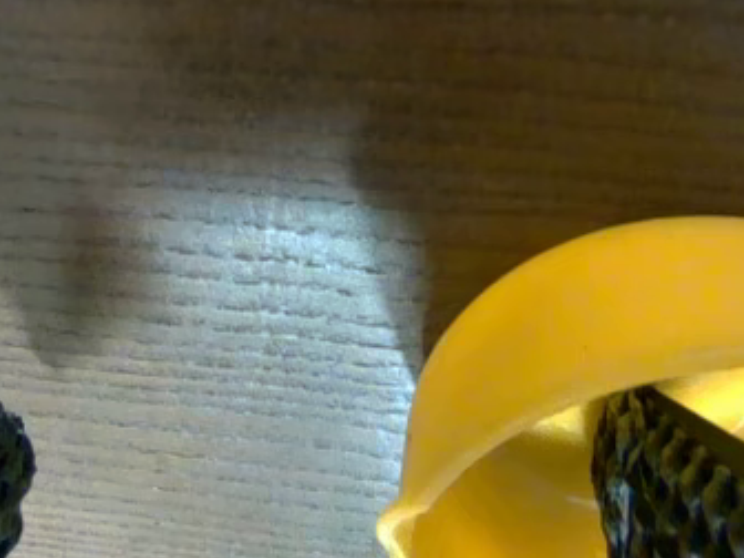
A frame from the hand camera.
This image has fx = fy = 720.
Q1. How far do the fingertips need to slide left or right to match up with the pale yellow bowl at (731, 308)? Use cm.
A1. Right 4.2 cm

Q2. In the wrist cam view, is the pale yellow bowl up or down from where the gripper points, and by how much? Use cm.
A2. Up 3.0 cm

